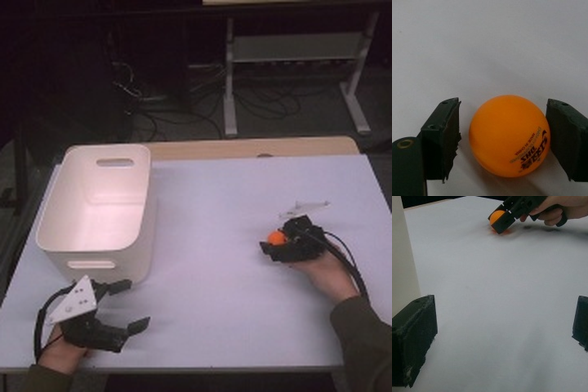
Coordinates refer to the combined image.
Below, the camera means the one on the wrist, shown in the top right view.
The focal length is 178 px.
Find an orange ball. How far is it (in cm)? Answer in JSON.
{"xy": [508, 135], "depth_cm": 7.6}
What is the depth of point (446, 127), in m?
0.069
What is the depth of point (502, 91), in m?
0.122
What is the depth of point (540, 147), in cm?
7.6
